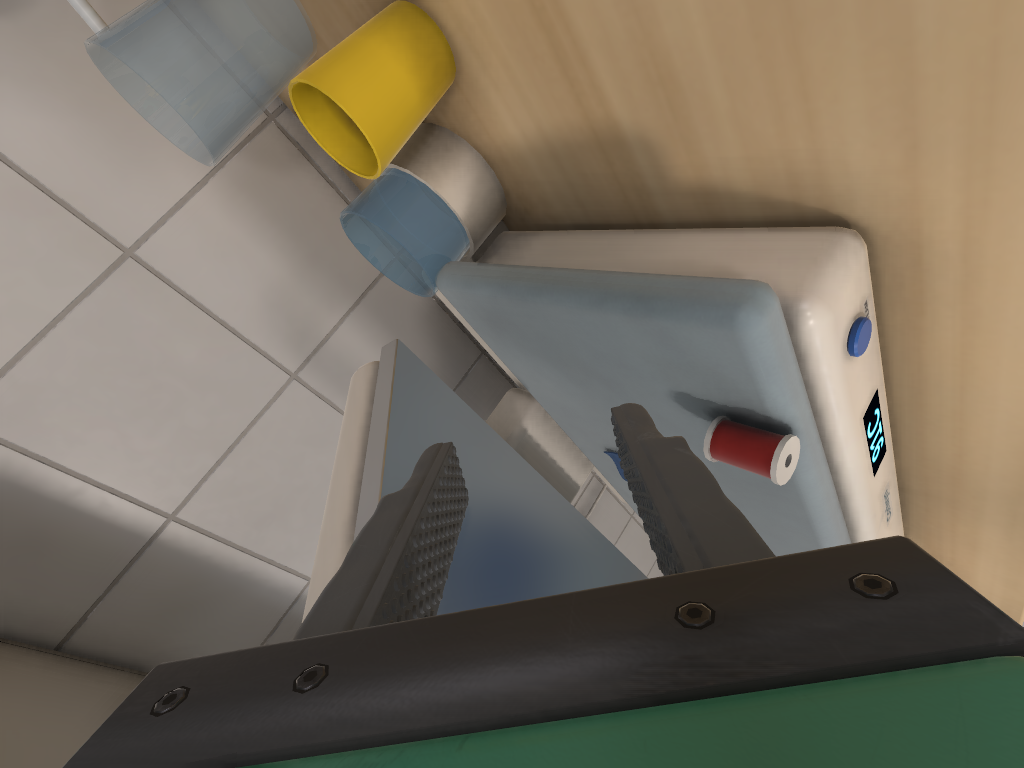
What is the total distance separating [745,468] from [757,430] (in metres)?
0.022

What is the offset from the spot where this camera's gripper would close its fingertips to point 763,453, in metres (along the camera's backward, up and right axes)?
(-0.091, -0.012, 0.127)

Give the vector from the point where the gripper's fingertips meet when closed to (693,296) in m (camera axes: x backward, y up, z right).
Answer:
(-0.064, 0.068, 0.079)

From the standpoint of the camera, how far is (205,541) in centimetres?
58.9

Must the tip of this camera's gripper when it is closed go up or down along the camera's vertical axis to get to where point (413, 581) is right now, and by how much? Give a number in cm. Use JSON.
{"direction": "down", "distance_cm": 2.0}

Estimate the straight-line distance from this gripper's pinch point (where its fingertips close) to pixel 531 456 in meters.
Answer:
0.421

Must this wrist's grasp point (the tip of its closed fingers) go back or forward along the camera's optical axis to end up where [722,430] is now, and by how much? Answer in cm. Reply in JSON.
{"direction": "forward", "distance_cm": 11.1}

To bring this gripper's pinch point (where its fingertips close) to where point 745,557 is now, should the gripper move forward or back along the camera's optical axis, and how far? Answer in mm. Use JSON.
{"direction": "back", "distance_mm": 98}

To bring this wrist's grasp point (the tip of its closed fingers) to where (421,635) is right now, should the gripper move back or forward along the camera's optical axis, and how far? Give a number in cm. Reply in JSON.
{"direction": "back", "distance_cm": 11.3}

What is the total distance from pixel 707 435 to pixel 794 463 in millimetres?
47

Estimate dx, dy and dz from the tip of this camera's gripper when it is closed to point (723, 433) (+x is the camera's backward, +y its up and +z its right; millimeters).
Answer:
(-110, -3, 113)

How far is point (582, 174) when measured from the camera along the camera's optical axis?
0.360 metres

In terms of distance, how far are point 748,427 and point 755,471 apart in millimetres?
25

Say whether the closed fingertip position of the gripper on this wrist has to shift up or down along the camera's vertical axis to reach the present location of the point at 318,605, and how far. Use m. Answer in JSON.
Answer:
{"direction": "down", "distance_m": 0.019}

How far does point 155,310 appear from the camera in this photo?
1.679 feet

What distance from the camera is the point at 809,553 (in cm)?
6.8

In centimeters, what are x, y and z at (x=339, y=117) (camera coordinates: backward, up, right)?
(-35.7, 18.7, -12.1)

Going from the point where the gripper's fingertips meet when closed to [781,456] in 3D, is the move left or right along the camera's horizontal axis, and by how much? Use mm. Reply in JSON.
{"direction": "right", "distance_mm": 133}

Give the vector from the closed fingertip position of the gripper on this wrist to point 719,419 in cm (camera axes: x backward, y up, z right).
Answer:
(-11.7, 0.5, 11.3)

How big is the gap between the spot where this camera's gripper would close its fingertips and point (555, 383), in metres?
0.266
